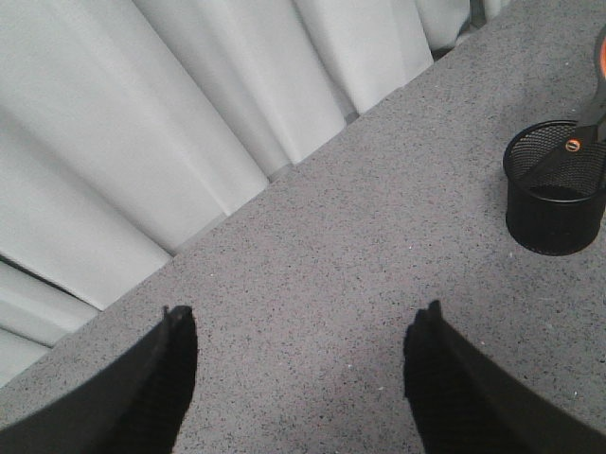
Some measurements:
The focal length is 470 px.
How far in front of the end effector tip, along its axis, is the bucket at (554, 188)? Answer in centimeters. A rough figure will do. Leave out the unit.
34
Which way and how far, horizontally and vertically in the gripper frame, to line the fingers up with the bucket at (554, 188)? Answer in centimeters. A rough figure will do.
right 25, down 7
